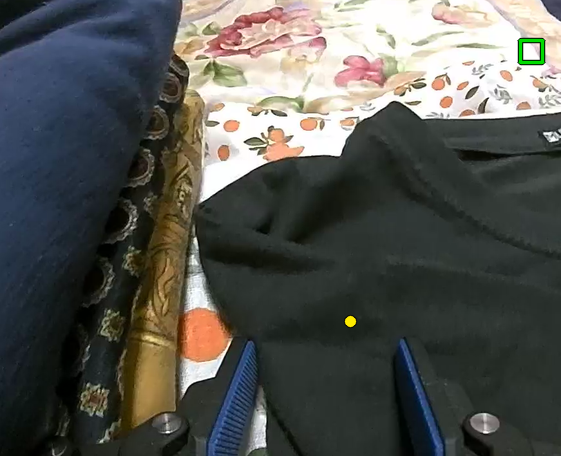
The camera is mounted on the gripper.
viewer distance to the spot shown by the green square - 24 inches
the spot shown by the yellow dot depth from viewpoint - 5 inches
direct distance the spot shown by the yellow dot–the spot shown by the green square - 30 inches
